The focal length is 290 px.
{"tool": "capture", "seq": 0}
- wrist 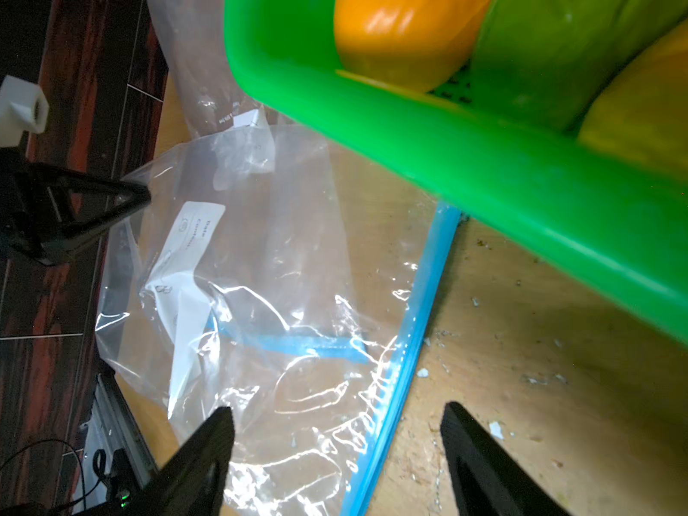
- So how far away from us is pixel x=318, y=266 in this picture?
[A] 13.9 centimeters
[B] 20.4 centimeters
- B
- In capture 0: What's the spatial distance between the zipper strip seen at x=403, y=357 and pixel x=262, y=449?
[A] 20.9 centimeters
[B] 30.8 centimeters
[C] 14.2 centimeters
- C
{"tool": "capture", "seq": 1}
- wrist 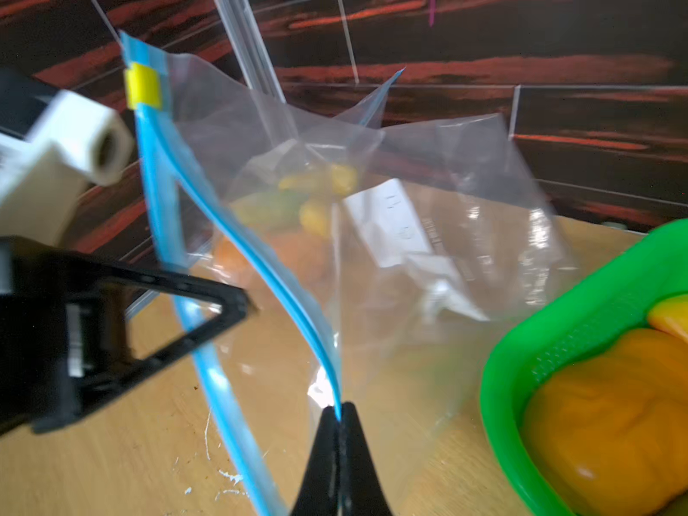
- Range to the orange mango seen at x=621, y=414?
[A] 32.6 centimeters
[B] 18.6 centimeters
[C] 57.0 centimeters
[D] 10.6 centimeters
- B
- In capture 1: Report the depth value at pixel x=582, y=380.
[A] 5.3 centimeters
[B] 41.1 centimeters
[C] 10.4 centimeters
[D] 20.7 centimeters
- D
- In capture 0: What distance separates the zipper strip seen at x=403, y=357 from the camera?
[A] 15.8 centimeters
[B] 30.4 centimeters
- A
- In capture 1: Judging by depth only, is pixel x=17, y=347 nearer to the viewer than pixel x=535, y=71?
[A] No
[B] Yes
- B
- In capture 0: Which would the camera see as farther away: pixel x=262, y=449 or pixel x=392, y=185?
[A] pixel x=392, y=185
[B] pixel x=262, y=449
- B
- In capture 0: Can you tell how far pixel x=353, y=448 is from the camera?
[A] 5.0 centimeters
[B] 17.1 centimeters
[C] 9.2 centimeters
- B
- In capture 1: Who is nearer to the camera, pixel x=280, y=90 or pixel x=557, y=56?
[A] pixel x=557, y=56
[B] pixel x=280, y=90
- A
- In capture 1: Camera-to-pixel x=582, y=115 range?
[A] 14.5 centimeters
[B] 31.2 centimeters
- B
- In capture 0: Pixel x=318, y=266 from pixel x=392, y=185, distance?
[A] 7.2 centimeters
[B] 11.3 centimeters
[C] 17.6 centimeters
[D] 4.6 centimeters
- A
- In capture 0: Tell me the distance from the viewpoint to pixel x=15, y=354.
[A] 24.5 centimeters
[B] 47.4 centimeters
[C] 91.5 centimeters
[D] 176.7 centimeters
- B
